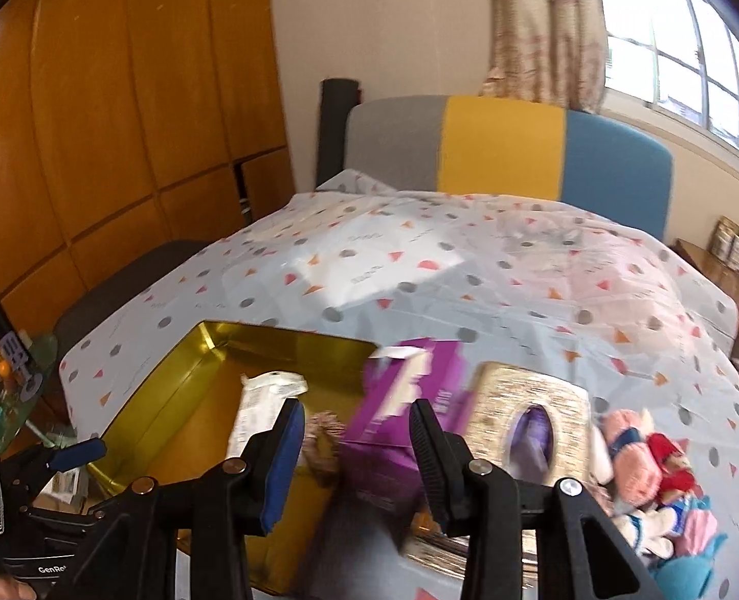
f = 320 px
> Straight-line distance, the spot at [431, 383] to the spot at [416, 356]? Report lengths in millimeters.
The straight-line distance between the spot at [431, 383] and the spot at [416, 356] is 30 mm.
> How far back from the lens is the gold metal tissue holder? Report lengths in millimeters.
The camera sees the gold metal tissue holder at a depth of 216 mm.
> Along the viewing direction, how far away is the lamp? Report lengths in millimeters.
I don't see any lamp in this image.
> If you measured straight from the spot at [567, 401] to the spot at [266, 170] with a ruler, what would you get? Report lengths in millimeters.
Going straight from the spot at [567, 401] to the spot at [266, 170] covers 1498 mm.
